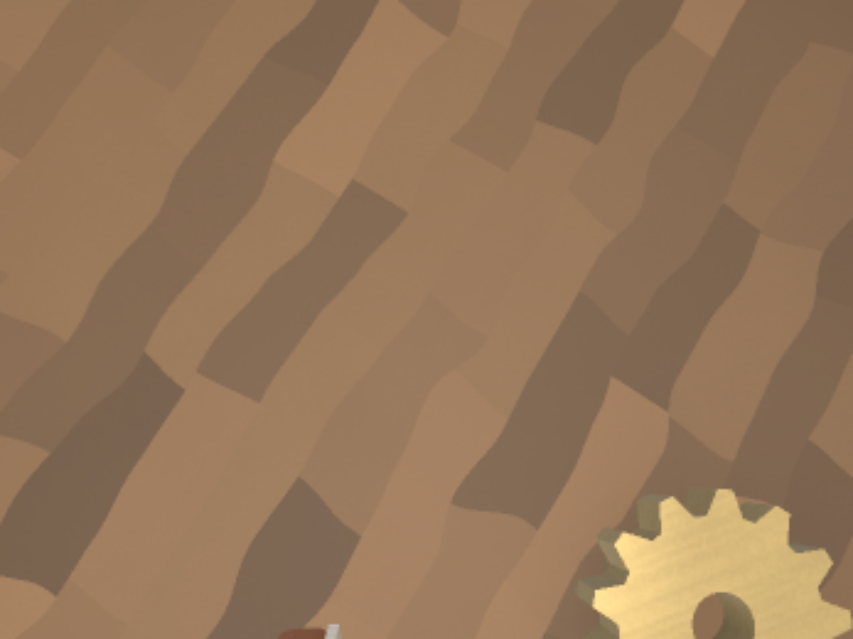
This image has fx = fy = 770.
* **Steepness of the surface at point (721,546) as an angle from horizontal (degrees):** 0 deg
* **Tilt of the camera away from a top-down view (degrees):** 11 deg
